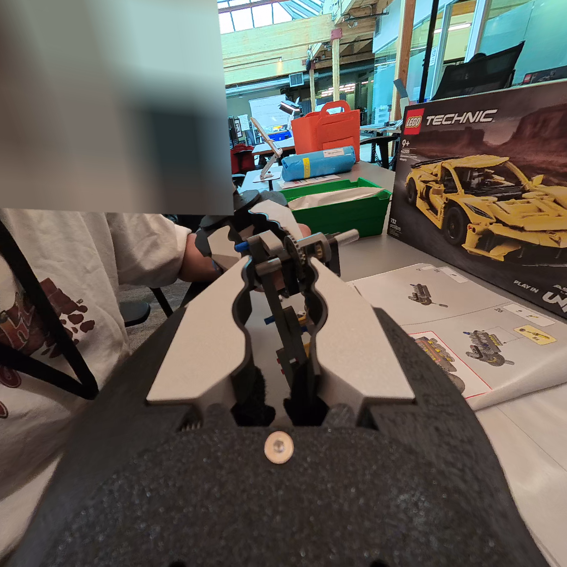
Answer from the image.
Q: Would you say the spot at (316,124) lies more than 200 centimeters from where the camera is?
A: Nope
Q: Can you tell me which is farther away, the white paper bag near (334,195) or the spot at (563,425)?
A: The white paper bag near (334,195)
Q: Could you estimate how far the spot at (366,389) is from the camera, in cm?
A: 6.5 centimeters
